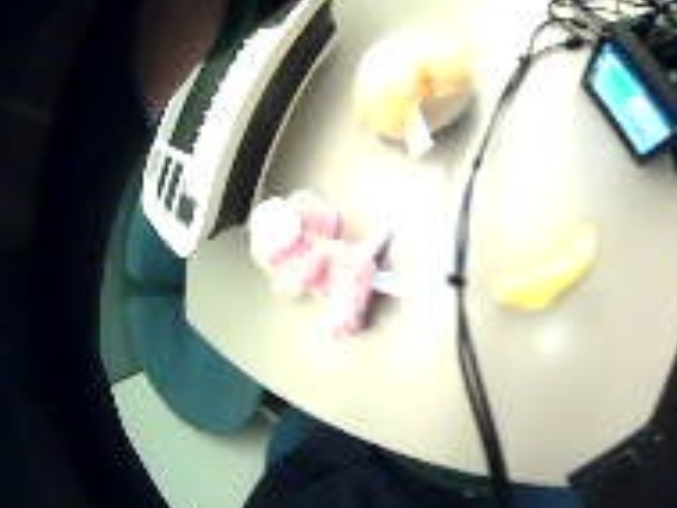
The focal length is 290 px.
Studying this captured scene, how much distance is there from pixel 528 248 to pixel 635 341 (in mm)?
170

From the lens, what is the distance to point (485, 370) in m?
0.276

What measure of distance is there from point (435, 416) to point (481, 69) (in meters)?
0.422

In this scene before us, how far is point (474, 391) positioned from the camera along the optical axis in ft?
0.893

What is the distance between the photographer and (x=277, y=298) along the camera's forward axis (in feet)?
1.379

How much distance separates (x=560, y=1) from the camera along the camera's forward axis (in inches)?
8.82

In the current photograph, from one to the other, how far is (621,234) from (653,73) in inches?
7.06

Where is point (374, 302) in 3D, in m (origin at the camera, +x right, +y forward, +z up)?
(0.040, 0.344, -0.054)

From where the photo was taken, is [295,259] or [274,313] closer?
[295,259]

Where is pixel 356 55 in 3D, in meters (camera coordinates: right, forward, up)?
(-0.012, 0.385, 0.278)

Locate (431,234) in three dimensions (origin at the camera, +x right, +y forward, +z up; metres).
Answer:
(0.100, 0.309, 0.021)

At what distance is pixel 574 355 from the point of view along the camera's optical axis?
0.226 metres

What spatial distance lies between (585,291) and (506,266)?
92 millimetres

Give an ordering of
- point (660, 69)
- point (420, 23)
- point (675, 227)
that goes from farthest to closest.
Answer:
1. point (420, 23)
2. point (675, 227)
3. point (660, 69)

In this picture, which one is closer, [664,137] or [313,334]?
[664,137]

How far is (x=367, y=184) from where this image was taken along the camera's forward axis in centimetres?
35.1

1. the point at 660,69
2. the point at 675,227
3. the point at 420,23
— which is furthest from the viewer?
the point at 420,23

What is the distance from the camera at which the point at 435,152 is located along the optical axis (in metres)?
0.310

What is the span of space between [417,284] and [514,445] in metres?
0.222

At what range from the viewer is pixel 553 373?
0.238 m

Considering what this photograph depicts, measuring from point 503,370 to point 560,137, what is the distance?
0.272 meters

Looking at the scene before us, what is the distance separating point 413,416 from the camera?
317 mm

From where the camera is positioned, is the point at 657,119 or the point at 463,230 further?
the point at 463,230
